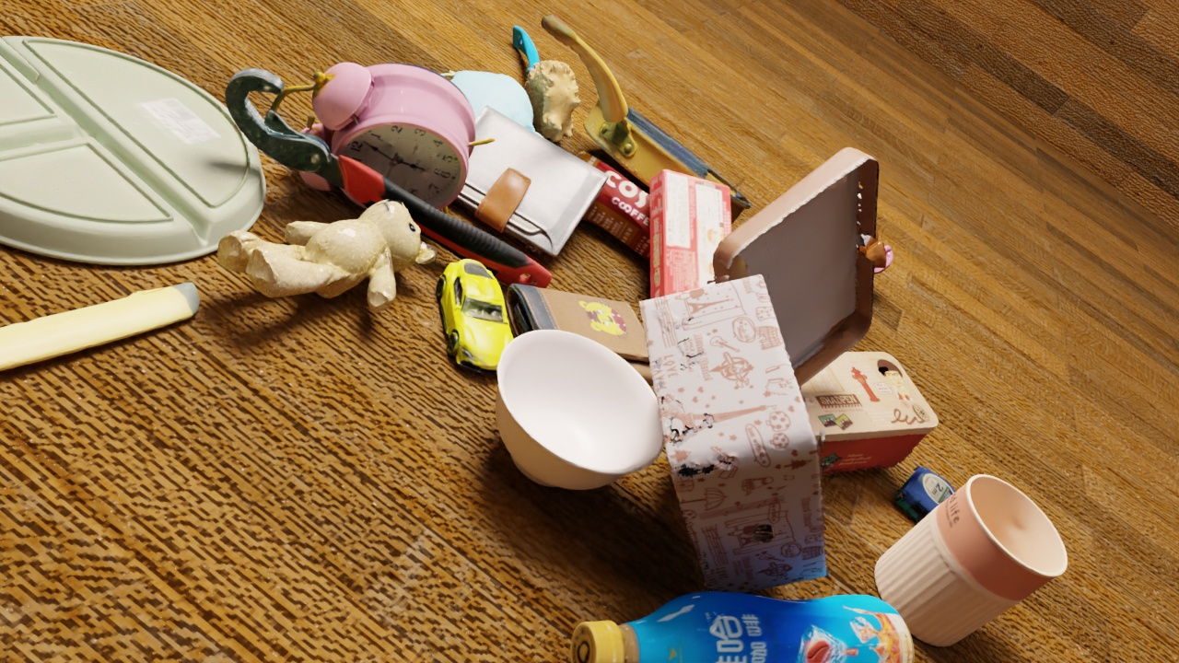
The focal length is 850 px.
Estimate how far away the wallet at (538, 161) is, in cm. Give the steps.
Edges: (476, 120), (598, 193)
Real span parallel to the image plane ≈ 12.6 cm
Apparent span = √((598 − 476)² + (193 − 120)²) = 142 px
Depth = focal length × real span ÷ apparent span = 850 × 12.6 ÷ 142 = 75.4 cm
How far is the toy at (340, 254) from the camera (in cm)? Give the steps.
Edges: (222, 266), (419, 225)
Real span parallel to the image plane ≈ 13.5 cm
Apparent span = √((419 − 222)² + (266 − 225)²) = 201 px
Depth = focal length × real span ÷ apparent span = 850 × 13.5 ÷ 201 = 57.1 cm
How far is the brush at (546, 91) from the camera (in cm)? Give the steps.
Edges: (523, 29), (552, 141)
Real span parallel to the image plane ≈ 13.0 cm
Apparent span = √((552 − 523)² + (141 − 29)²) = 116 px
Depth = focal length × real span ÷ apparent span = 850 × 13.0 ÷ 116 = 95.3 cm
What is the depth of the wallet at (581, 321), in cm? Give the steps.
Edges: (506, 295), (647, 347)
Real span parallel to the image plane ≈ 11.7 cm
Apparent span = √((647 − 506)² + (347 − 295)²) = 150 px
Depth = focal length × real span ÷ apparent span = 850 × 11.7 ÷ 150 = 66.3 cm
